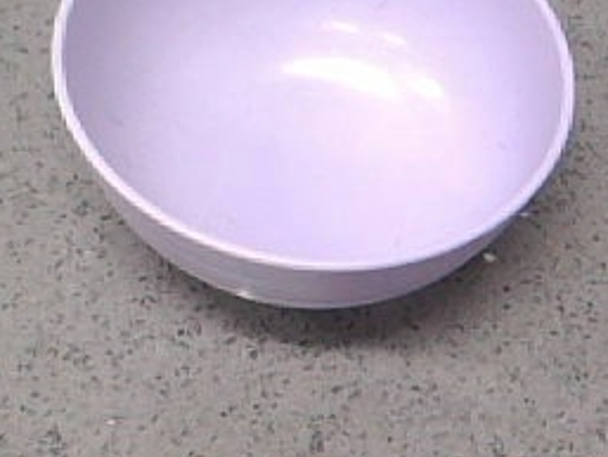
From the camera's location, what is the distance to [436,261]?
27.3 centimetres

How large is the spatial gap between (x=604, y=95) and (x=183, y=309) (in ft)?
0.517

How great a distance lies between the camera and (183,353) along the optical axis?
31.3 cm

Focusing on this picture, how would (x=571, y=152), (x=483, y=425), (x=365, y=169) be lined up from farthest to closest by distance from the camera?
(x=571, y=152)
(x=365, y=169)
(x=483, y=425)

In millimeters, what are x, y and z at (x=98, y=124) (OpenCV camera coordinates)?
(-52, -26, 302)

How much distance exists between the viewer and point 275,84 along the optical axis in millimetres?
348

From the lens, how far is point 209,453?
297 millimetres

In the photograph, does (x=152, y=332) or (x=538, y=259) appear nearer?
(x=152, y=332)

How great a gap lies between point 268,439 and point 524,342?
77mm

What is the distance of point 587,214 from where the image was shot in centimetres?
35.1

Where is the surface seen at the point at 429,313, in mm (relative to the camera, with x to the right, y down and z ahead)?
(35, 24, 326)

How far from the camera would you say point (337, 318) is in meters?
0.322

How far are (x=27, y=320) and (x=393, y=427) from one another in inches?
3.99

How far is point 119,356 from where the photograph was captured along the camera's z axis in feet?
1.019

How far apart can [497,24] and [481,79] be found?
0.016 metres

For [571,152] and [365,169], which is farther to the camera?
[571,152]

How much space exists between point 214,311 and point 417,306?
57 millimetres

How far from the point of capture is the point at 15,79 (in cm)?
36.3

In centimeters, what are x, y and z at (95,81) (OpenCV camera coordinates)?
(-5.4, -3.8, 31.0)

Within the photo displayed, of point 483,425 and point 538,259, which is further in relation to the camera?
point 538,259

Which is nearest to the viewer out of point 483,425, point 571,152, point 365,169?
point 483,425

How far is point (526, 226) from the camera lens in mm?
346

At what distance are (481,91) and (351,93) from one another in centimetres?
3.9
